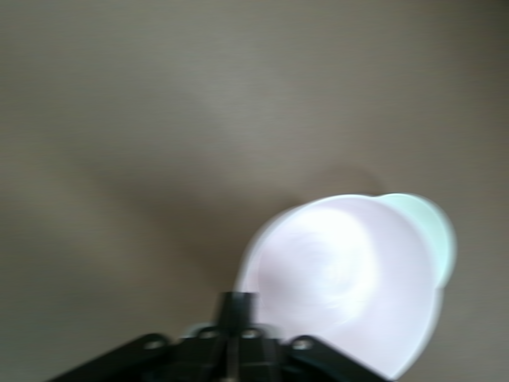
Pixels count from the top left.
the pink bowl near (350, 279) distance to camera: 20.7 centimeters.
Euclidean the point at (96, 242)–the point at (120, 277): 4.1 centimeters.
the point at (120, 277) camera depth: 30.4 centimeters.
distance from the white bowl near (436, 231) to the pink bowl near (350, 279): 16.4 centimeters.
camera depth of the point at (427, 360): 34.8 centimeters.
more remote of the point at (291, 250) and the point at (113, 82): The point at (113, 82).
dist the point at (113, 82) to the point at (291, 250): 22.1 centimeters.
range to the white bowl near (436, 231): 31.5 centimeters.
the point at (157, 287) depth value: 30.9 centimeters.
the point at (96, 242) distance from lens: 29.7 centimeters.
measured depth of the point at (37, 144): 28.1 centimeters.
